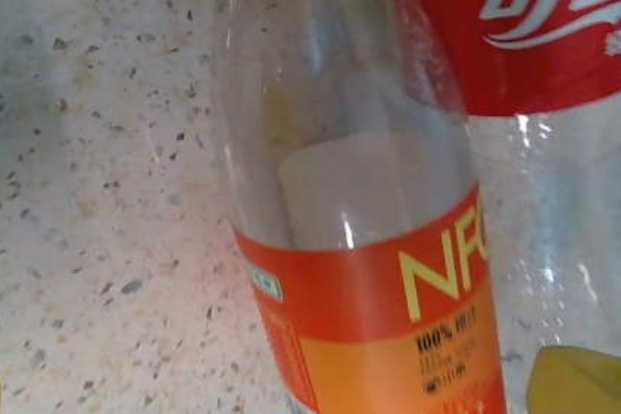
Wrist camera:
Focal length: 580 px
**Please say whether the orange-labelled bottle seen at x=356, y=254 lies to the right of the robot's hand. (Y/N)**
Y

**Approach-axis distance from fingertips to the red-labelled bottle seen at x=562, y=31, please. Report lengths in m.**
Around 0.049 metres to go.

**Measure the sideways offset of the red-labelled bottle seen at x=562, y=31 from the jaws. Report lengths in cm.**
That's 6.1 centimetres to the right.

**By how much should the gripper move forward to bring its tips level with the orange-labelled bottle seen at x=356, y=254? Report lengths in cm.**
2.2 centimetres more.

